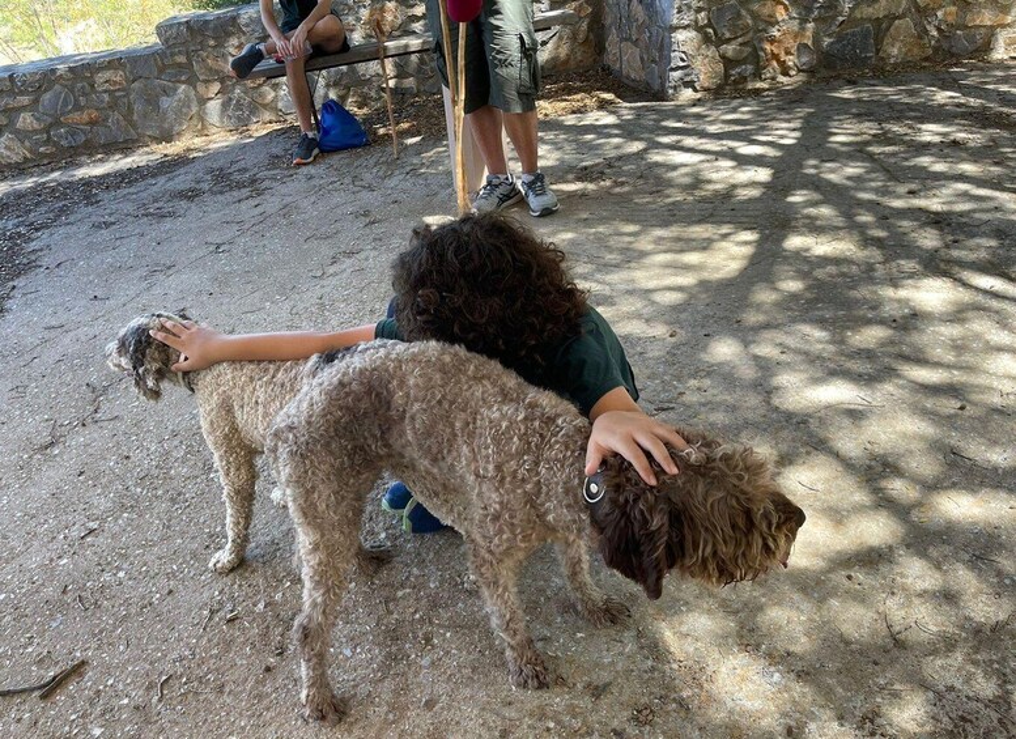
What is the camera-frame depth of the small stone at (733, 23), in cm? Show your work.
Edge pixels: (710, 20), (751, 20)
Real size across the line of sight ≈ 34.4 cm
Size in the image = 751 - 710 = 41 px
Focal length ≈ 700 px
Distance = focal length × real size / size in the image = 700 × 34.4 / 41 = 587.3 cm
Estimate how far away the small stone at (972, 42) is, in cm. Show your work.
Edge pixels: (948, 44), (992, 38)
Real size across the line of sight ≈ 38.5 cm
Size in the image = √((992 - 948)² + (44 - 38)²) = 44 px
Distance = focal length × real size / size in the image = 700 × 38.5 / 44 = 612.5 cm
